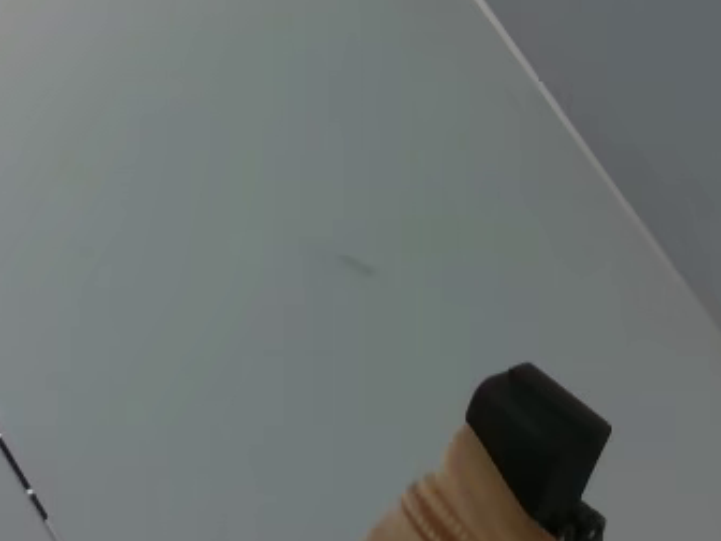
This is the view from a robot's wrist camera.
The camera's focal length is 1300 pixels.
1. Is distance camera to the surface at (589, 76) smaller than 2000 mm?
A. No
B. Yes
B.
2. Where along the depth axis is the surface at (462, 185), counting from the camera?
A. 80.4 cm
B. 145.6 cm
A.
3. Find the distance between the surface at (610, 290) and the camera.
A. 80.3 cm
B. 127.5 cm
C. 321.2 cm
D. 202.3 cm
A.
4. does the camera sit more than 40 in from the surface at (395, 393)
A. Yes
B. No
B.
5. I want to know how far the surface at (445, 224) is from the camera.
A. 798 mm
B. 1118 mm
A.
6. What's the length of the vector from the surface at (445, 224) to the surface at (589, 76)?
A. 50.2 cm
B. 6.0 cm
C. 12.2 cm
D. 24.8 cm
C.
